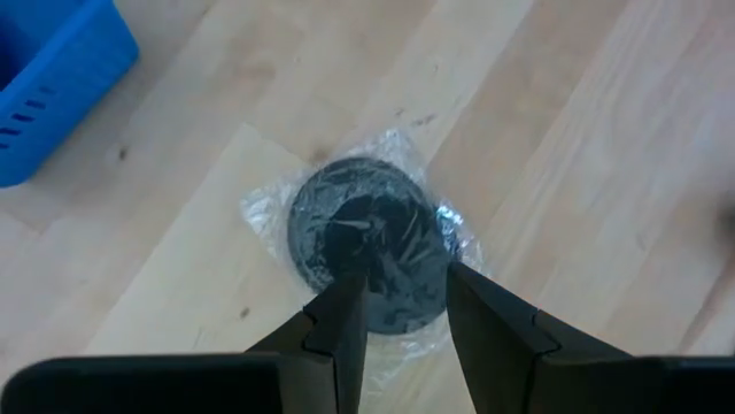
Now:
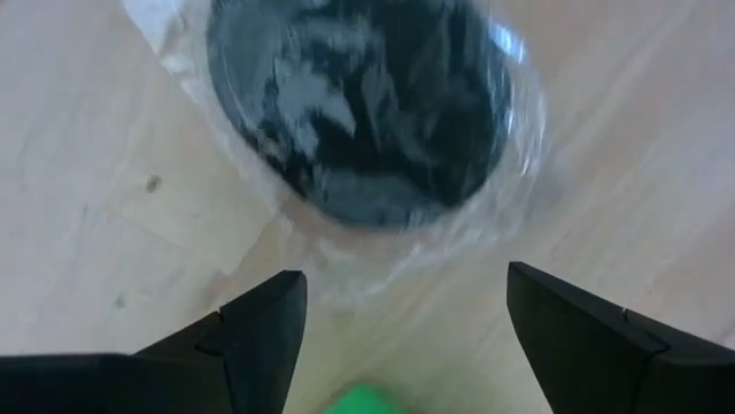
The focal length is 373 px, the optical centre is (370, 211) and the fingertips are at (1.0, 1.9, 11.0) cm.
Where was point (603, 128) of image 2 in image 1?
[521, 259]
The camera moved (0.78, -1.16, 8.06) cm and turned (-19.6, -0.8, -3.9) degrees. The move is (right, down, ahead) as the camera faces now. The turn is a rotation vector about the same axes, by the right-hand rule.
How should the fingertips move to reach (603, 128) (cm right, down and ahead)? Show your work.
In image 1: (521, 259)
Lens distortion: small
With the camera's turn undone = (521, 259) rotated by (19.6, 0.8, 3.9) degrees = (529, 141)
Parallax in x = 529 − 603 = -74 px
Pixels from centre = 529 − 370 = 159 px
Depth = (focal length × move right − pixels from centre × move ahead) / parallax = (373 × 0.78 − 159 × 8.06) / (-74) = (290.94 − 1281.54) / (-74) = -990.6 / (-74) = 13.4 cm
Right of the camera = (x − centre x) × depth / focal length = (603 − 370) × 13.4 / 373 = 8.4 cm
Down from the camera = (y − centre y) × depth / focal length = (128 − 211) × 13.4 / 373 = -3.0 cm
Offset = (right, down, depth) − fingertips = (8.4, -3.0, 13.4) − (1.0, 1.9, 11.0) = (7.4, -4.9, 2.4) cm
Is that point where the fingertips would close? no
